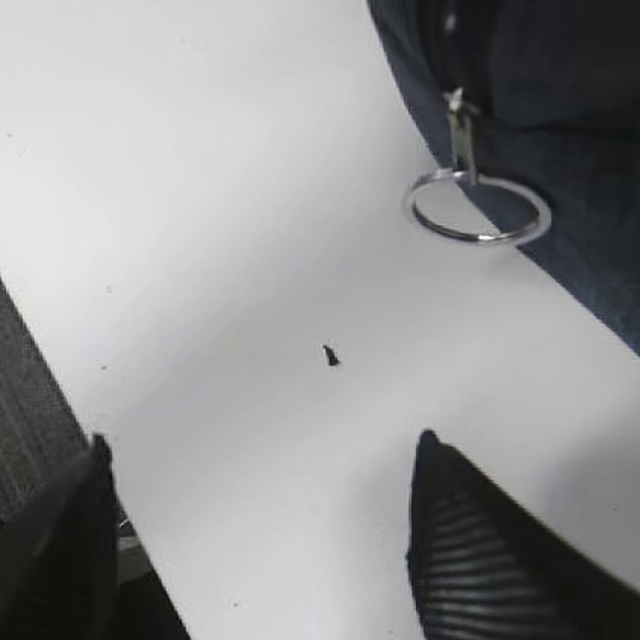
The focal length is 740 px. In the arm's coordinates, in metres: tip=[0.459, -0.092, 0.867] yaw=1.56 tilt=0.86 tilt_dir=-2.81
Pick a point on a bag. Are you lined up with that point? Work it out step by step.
Bag: at (605, 106)
Going straight down, the gripper lands at: (377, 544)
Gap right in the image ≈ 0.058 m
Gap up in the image ≈ 0.046 m
Image right, in the arm's axes = (cos(yaw), sin(yaw)) = (cos(1.56), sin(1.56)) = (0.011, 1.000)
Image up, in the arm's axes = (-sin(yaw), cos(yaw)) = (-1.000, 0.011)
Move = gap right * image right + gap up * image up = 0.058 * (0.011, 1.000) + 0.046 * (-1.000, 0.011) = (-0.045, 0.059) m
Target = tip + move = (0.459, -0.092) + (-0.045, 0.059) = (0.414, -0.033) m
Length of the move = sqrt((-0.045)^2 + 0.059^2) = 0.074 m
Lined up (within 0.02 m)? 0.074 >= 0.02, so no
